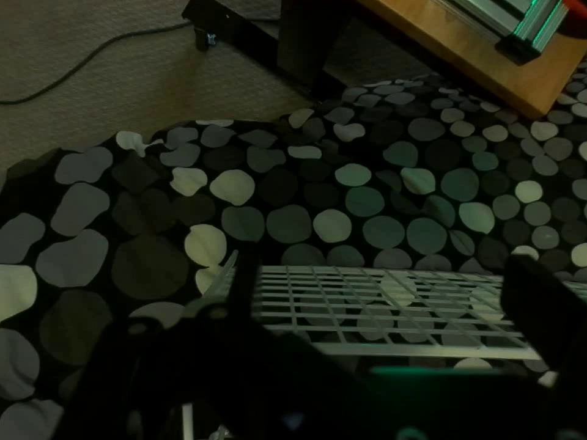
For this image, determine the depth of the spot at pixel (x=313, y=161). A rough figure will do. Answer: About 0.56 meters from the camera.
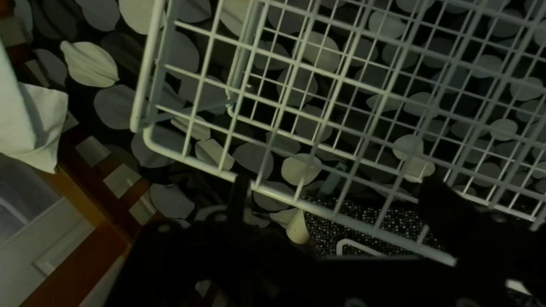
For this image, determine the depth of the spot at pixel (x=18, y=85). A rough figure will do. Answer: About 0.57 meters from the camera.
